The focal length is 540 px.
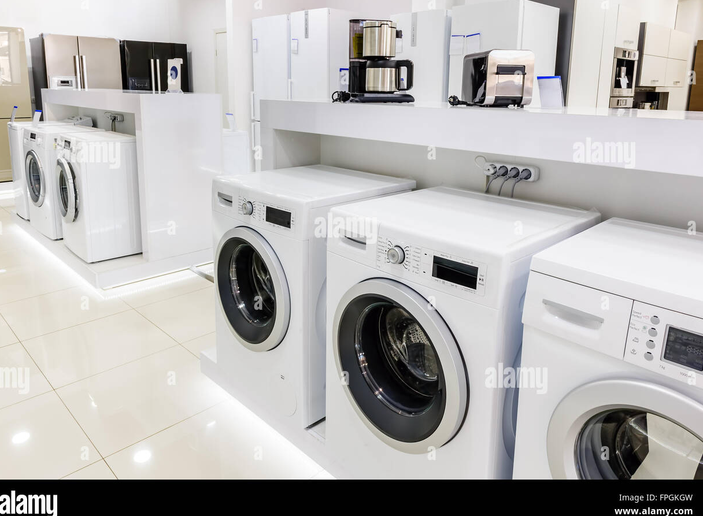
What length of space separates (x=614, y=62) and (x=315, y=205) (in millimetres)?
4154

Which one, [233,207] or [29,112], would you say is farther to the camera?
[29,112]

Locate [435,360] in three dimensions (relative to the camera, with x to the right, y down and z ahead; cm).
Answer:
(25, 31, 163)

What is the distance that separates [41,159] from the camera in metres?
4.25

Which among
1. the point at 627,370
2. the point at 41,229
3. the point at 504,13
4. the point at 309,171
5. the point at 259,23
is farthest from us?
the point at 259,23

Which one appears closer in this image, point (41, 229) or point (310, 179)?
point (310, 179)

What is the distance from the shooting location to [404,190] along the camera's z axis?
2.17m

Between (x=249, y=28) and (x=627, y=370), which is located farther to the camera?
(x=249, y=28)

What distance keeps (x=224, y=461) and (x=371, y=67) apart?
1641mm

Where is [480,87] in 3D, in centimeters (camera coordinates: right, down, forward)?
(44, -58, 185)

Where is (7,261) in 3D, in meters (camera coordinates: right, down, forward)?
(-2.65, 0.03, 4.13)

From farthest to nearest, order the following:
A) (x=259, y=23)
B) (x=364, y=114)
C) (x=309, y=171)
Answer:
(x=259, y=23), (x=309, y=171), (x=364, y=114)

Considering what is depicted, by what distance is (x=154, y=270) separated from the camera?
152 inches

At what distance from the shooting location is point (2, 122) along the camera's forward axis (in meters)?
6.66

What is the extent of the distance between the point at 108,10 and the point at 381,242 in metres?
8.11

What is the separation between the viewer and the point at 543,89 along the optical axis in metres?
1.97

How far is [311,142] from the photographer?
265 cm

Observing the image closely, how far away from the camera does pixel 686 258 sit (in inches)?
50.7

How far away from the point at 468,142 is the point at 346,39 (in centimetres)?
439

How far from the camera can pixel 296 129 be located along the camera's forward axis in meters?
2.32

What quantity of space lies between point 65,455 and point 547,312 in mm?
1791

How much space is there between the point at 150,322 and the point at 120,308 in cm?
33

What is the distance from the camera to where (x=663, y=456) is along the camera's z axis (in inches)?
47.0
